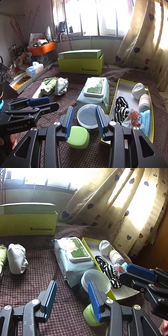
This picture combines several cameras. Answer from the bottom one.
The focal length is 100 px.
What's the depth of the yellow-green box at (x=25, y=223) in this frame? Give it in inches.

12.0 in

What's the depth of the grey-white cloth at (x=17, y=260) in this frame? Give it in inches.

7.4 in

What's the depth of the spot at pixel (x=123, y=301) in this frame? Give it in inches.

9.9 in

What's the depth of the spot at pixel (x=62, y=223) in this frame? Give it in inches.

22.3 in

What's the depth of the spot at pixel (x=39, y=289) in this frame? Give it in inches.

7.7 in

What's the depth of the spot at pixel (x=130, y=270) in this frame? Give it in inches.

6.1 in

